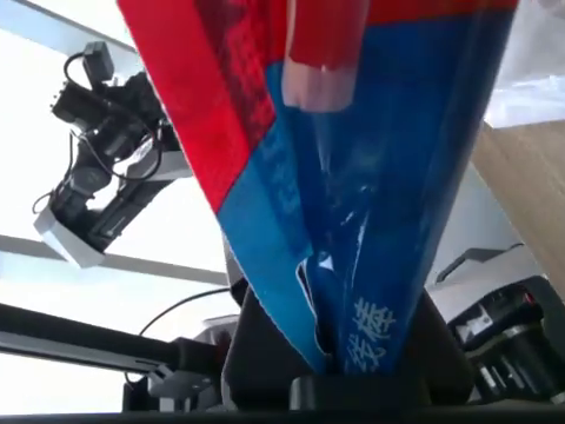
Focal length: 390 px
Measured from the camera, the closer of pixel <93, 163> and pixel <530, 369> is pixel <93, 163>.
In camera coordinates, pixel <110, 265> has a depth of 1.80m.
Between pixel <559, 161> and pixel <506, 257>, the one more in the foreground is pixel <559, 161>.
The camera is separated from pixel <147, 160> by 0.62m.
